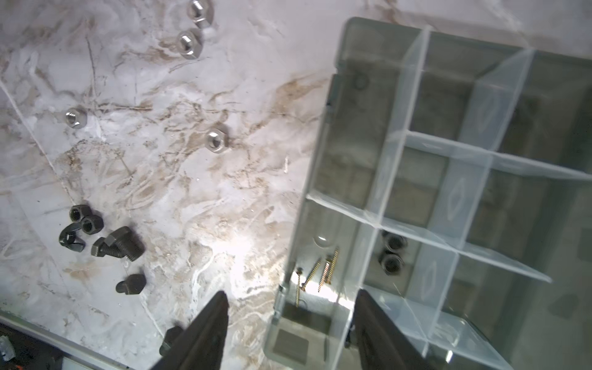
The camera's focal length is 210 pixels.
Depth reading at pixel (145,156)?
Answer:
About 26.2 centimeters
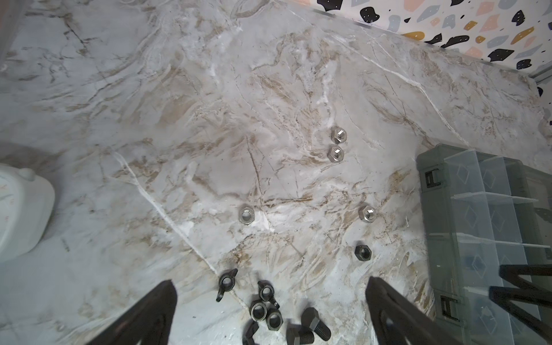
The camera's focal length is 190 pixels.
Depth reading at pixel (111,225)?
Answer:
About 24.2 centimeters
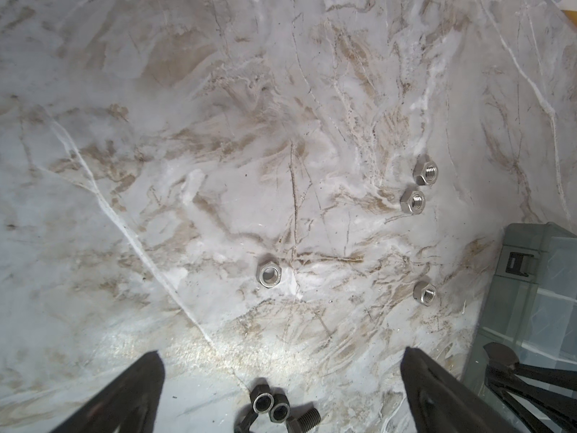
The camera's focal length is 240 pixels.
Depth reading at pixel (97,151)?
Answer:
About 18.2 centimeters
